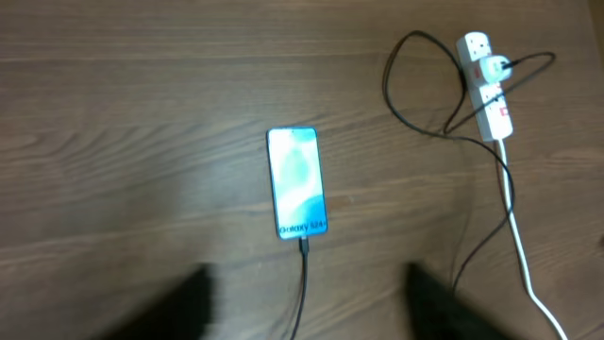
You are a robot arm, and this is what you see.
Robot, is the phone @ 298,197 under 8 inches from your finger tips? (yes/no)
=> No.
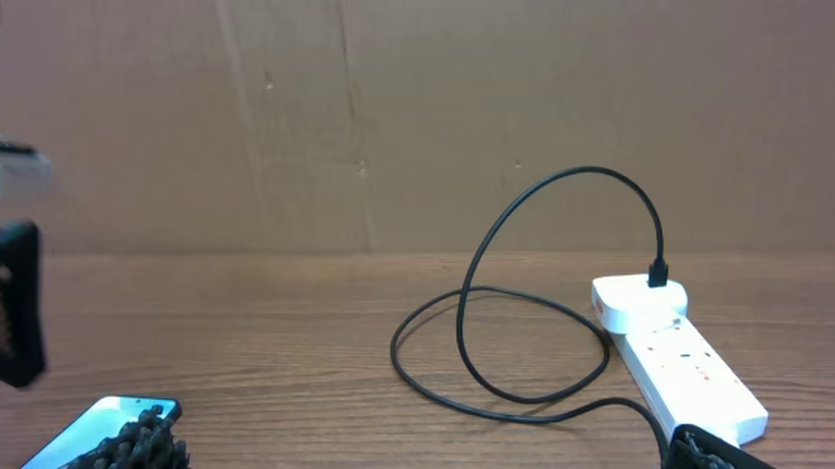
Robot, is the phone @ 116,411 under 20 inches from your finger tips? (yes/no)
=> Yes.
